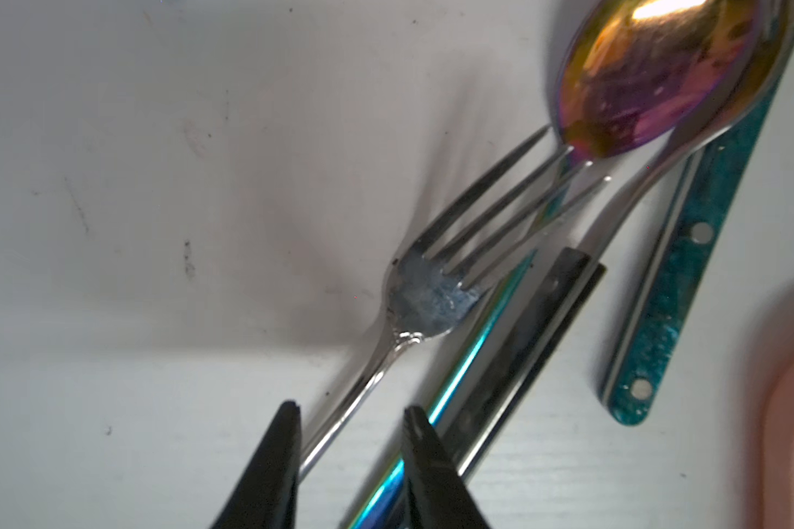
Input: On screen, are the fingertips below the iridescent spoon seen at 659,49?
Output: Yes
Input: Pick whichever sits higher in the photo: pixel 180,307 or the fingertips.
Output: Pixel 180,307
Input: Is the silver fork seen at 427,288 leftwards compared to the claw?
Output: No
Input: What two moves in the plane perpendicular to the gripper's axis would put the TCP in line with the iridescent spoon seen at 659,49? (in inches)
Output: Right 3.1in; up 3.2in
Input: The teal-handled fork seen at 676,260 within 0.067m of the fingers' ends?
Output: No
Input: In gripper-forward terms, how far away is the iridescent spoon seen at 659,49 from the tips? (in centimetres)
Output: 3.9cm
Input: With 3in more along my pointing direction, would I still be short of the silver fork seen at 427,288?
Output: No
